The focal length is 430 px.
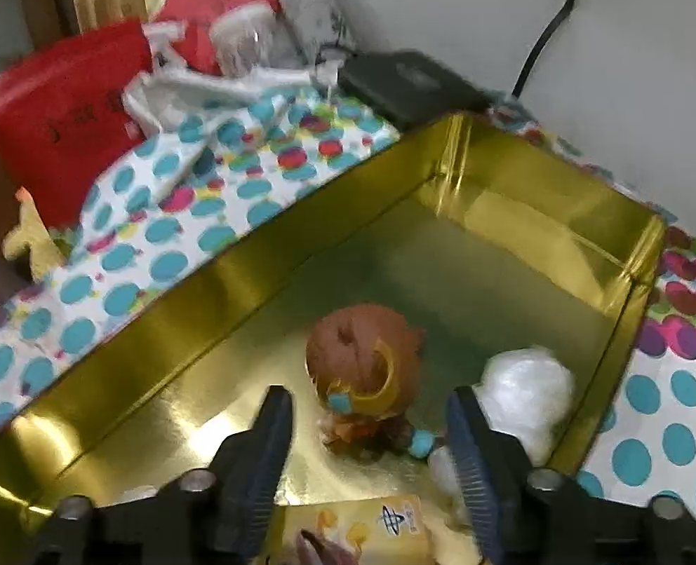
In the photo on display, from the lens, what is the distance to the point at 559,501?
6.3 cm

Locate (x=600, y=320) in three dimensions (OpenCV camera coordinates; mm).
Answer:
(142, 21, 213)

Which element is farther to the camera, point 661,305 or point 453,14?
point 453,14

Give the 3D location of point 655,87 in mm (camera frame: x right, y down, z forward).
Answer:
(237, -154, 248)

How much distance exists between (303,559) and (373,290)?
14.6cm

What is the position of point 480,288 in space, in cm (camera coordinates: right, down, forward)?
(7.2, 0.3, 22.9)

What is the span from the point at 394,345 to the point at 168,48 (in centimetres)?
38.7

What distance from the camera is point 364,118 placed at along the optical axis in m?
0.34

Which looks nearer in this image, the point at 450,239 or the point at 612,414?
the point at 612,414

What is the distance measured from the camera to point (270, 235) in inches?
7.47

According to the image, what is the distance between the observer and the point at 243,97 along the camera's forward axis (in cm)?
35.5

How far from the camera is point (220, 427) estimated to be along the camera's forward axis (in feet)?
0.57

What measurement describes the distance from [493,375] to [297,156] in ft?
0.72

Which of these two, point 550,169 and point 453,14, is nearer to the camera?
point 550,169

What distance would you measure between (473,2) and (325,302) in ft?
1.03

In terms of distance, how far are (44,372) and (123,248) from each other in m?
0.10

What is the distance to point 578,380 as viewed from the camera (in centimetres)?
18.9

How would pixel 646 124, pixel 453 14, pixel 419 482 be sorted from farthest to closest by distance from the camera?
pixel 453 14 > pixel 646 124 > pixel 419 482

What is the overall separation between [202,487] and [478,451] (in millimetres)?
55

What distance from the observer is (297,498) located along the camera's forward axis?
15.8cm

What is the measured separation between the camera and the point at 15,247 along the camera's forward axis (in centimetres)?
41.2

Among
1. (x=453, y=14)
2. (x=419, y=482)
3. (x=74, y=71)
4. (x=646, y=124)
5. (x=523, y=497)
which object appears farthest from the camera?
(x=453, y=14)

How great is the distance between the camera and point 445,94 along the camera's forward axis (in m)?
0.34
